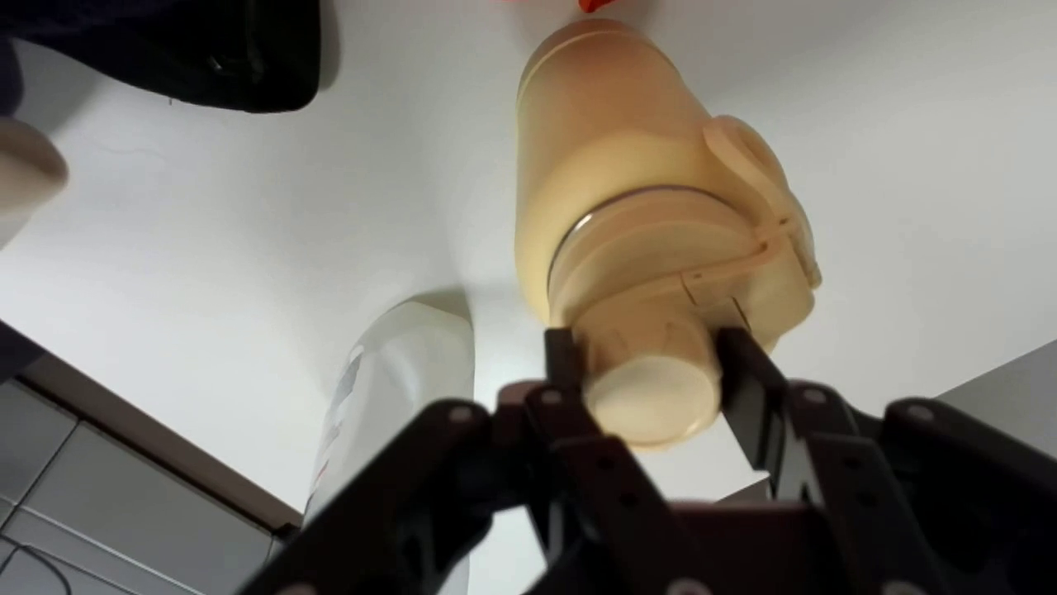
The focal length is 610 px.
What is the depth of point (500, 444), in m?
0.12
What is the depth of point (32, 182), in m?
0.23
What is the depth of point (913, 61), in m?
0.42
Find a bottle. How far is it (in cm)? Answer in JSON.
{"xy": [606, 141], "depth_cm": 19.1}
